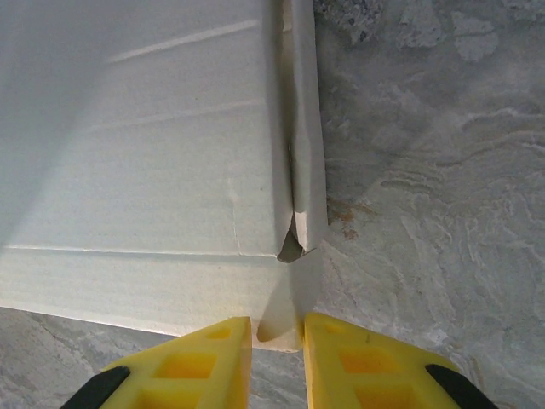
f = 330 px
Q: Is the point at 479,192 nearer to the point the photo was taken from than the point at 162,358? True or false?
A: False.
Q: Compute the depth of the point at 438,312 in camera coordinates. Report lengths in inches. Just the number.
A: 5
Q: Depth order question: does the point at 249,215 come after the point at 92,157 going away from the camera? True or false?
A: False.
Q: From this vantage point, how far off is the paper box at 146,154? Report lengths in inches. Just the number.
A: 4
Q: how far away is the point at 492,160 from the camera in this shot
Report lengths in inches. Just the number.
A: 4
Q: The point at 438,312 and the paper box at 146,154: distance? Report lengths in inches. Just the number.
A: 5
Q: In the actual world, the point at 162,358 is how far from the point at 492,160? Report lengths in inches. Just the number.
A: 4
